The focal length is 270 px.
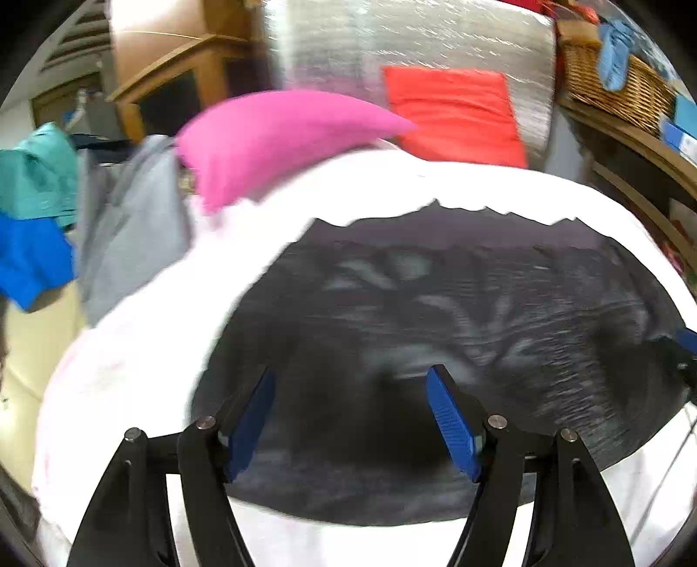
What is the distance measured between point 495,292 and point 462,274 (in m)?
0.031

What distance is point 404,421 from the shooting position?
14.1 centimetres

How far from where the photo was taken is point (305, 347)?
17.4 cm

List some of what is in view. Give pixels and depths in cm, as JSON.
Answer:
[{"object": "grey garment", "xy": [131, 227], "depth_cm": 34.6}]

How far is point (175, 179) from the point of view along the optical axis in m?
0.392

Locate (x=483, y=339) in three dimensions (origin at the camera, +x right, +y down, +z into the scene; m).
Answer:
(0.091, 0.028, 0.163)

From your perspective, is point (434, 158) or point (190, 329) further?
point (434, 158)

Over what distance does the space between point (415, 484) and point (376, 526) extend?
34mm

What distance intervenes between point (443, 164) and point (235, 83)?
0.630 meters

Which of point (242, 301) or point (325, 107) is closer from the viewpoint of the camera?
point (242, 301)

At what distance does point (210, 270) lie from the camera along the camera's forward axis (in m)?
0.350

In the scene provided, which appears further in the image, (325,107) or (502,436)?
(325,107)

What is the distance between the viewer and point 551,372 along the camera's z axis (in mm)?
137

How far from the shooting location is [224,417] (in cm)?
7.2

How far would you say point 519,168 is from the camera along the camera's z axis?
1.795 ft

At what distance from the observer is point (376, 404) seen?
0.147 metres

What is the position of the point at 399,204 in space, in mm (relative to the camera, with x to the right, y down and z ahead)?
(82, -149, 405)

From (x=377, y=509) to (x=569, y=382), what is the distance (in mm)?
147
